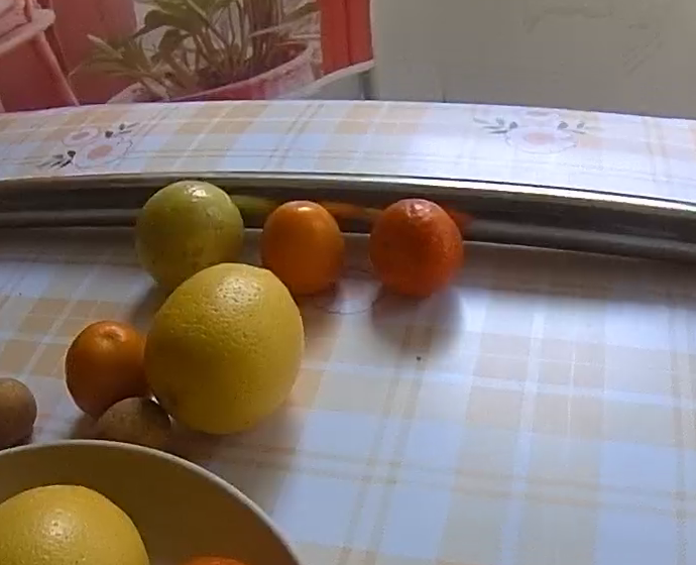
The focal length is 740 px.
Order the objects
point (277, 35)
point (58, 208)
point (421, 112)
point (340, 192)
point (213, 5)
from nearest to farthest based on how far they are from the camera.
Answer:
1. point (340, 192)
2. point (58, 208)
3. point (421, 112)
4. point (213, 5)
5. point (277, 35)

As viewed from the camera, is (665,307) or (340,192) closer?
(665,307)

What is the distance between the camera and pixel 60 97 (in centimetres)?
100.7

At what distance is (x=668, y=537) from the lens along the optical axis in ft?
0.711

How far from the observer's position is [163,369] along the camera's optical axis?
0.820ft

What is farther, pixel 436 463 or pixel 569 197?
pixel 569 197

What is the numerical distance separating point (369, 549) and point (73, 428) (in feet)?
0.435

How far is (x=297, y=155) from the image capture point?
0.431 metres

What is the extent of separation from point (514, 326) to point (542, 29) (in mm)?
1194

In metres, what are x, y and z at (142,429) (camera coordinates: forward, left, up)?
(0.252, 0.072, -0.049)

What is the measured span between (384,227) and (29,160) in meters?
0.293

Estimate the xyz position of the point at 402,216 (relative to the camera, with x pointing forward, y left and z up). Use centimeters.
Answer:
(30.5, -2.2, 2.7)

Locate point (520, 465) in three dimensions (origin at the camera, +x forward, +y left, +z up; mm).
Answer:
(247, -59, -61)

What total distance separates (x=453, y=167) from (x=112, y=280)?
18.5cm

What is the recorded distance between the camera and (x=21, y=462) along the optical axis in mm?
238

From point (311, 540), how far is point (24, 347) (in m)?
0.175

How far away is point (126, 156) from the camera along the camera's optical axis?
45.9cm

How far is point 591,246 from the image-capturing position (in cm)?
32.1

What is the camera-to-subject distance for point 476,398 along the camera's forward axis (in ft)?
0.894

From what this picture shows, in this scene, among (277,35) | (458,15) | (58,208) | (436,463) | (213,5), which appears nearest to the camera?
(436,463)

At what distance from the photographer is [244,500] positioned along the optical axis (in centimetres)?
21.3

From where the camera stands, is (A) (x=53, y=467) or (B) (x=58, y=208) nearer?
(A) (x=53, y=467)
